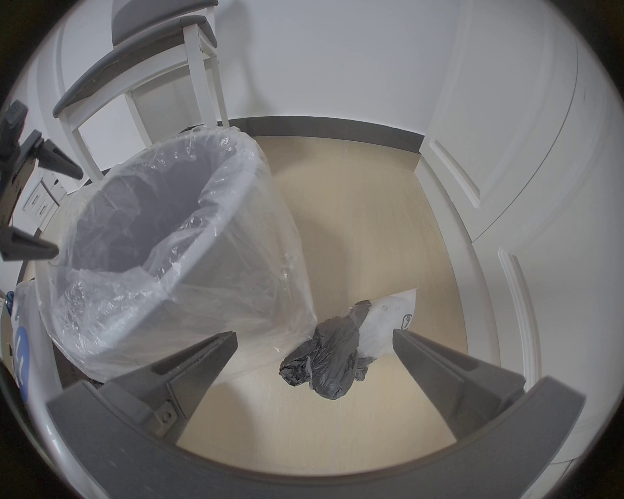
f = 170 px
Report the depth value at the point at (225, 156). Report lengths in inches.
about 5 in
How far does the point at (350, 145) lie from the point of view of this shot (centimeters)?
about 64 cm
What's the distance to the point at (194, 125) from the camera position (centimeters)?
about 62 cm
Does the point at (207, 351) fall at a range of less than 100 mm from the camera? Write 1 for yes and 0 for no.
1
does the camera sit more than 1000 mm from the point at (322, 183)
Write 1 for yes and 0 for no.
0
